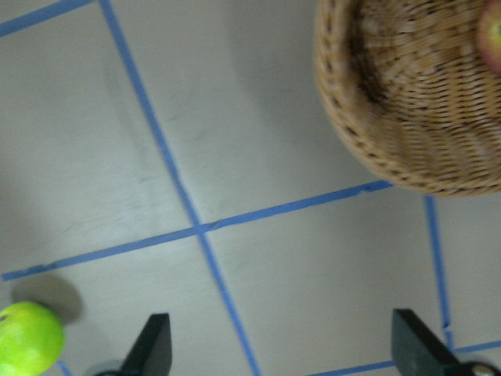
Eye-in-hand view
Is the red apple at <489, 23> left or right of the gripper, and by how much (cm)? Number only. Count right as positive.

+16.2

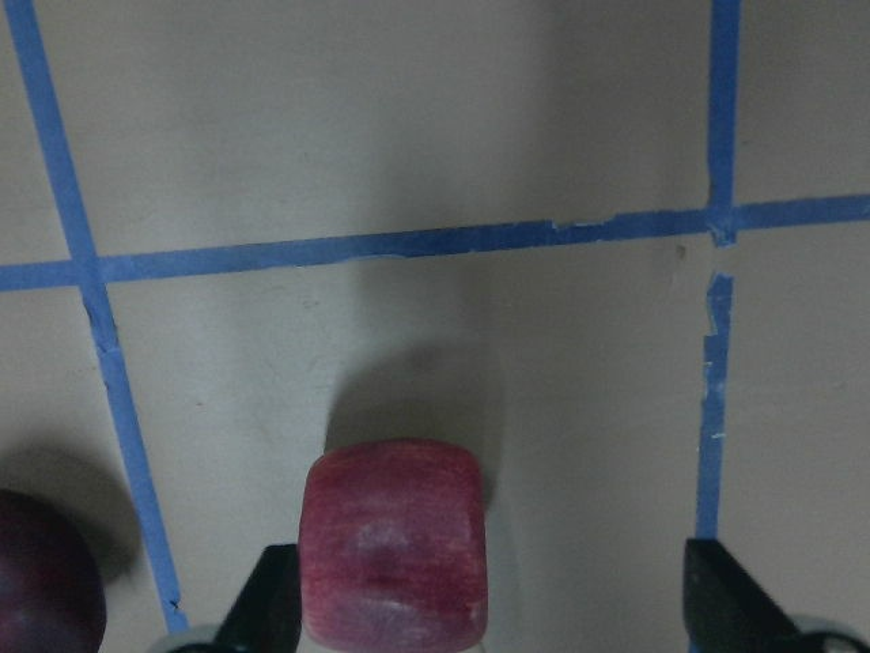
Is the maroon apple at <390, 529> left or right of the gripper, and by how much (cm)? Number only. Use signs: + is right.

-2.9

